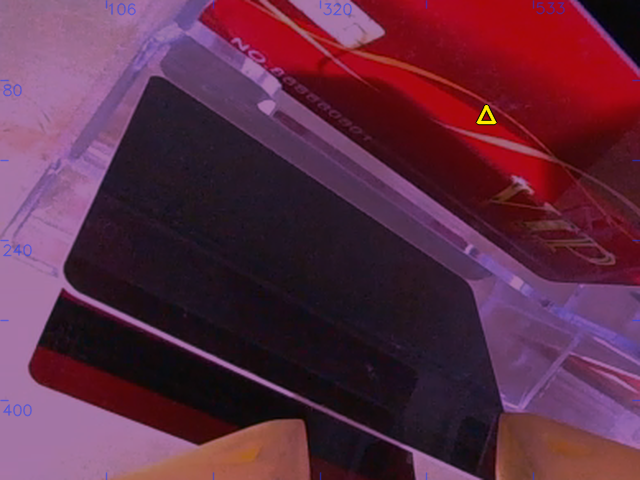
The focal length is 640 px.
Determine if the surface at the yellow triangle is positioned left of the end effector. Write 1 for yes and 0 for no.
0
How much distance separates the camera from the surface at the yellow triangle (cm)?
8 centimeters
